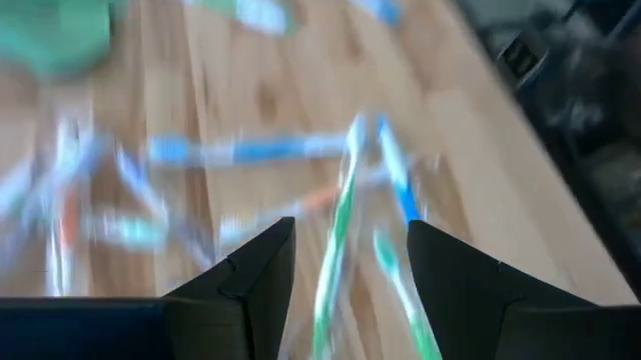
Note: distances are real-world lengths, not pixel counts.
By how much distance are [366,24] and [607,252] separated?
321mm

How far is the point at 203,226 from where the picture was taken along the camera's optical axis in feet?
0.80

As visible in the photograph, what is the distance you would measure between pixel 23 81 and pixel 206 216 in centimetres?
21.3

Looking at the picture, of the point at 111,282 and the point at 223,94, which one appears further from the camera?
the point at 223,94

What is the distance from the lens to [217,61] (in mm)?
318

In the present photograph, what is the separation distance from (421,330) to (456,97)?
231 mm

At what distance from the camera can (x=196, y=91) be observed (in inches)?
11.79

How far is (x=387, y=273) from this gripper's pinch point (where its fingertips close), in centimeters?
14.6

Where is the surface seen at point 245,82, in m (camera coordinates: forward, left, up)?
(0.311, 0.074, 0.096)

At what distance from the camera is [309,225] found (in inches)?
10.01

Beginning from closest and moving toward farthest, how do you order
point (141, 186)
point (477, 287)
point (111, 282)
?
1. point (477, 287)
2. point (111, 282)
3. point (141, 186)

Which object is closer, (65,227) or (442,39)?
(65,227)

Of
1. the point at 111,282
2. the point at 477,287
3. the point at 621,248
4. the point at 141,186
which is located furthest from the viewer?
the point at 621,248

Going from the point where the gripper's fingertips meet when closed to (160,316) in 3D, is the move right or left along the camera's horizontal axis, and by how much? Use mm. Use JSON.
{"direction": "left", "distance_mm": 27}

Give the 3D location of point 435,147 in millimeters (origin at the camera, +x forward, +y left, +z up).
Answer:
(302, -105, 33)

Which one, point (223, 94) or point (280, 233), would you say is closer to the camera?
point (280, 233)

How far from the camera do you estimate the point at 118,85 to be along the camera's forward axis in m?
0.29

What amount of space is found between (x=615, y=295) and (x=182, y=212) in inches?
13.70

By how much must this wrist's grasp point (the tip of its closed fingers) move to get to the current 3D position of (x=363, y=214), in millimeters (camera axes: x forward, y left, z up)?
(149, -22, -6)

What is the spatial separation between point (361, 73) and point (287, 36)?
0.291 ft

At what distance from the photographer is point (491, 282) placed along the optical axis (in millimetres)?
64

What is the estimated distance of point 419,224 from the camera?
0.10 m

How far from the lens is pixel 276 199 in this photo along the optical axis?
261mm

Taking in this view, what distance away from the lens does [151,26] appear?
1.077ft

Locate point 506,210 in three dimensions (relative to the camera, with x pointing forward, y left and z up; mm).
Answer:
(281, -160, -24)

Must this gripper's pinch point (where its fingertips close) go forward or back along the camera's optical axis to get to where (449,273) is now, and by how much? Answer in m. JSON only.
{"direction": "back", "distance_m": 0.033}

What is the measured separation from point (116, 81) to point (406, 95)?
27.5 centimetres
